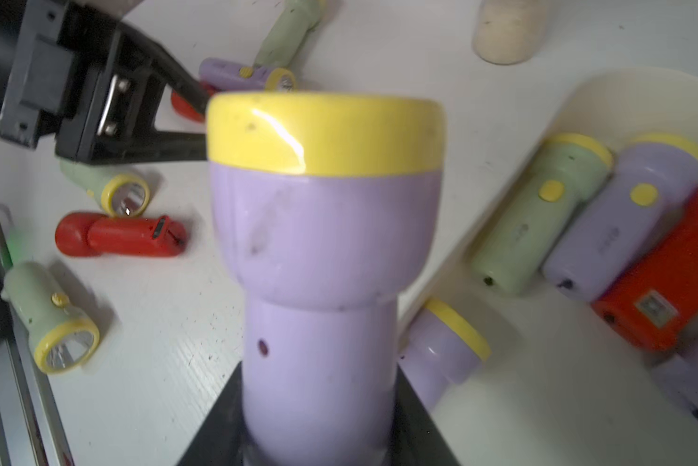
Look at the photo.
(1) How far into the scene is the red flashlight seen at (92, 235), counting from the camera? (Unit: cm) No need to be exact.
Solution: 31
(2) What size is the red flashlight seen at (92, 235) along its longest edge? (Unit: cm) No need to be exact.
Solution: 13
